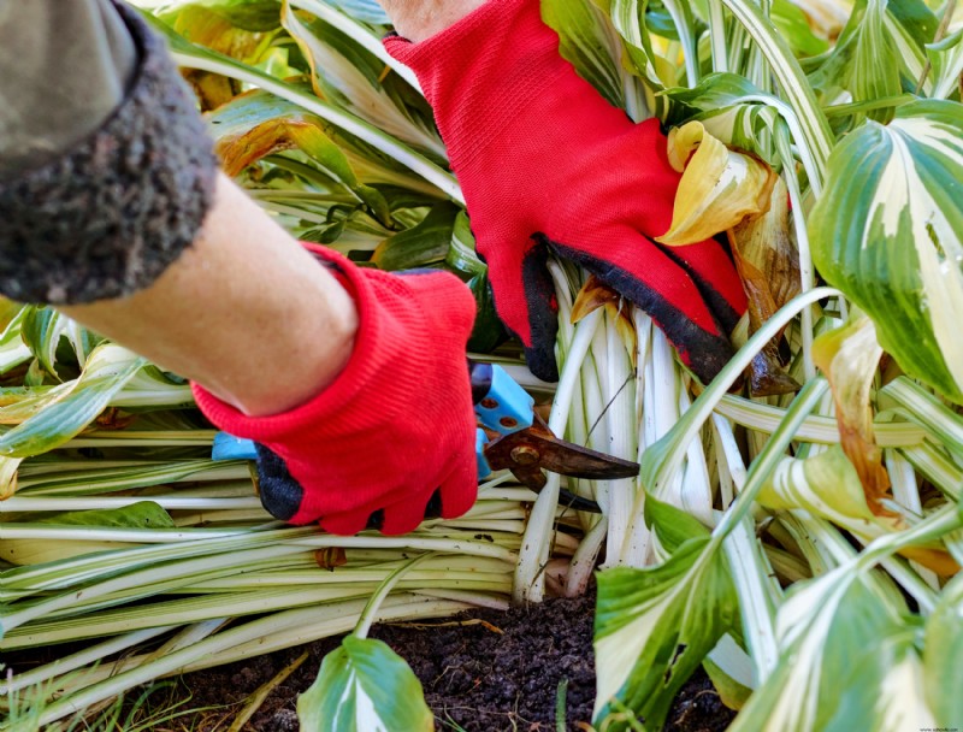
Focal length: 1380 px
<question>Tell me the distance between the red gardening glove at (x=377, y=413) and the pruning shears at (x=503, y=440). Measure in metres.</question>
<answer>0.113 meters.</answer>
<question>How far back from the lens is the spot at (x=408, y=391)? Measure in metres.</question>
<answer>0.549 meters.</answer>
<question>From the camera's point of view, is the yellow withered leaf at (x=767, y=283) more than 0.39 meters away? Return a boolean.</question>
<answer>True</answer>
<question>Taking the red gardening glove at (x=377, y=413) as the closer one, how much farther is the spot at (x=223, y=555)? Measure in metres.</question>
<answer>0.135 meters.</answer>
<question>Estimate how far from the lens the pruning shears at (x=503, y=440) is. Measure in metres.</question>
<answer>0.638 meters.</answer>
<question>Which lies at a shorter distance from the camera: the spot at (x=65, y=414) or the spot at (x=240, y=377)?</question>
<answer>The spot at (x=240, y=377).</answer>
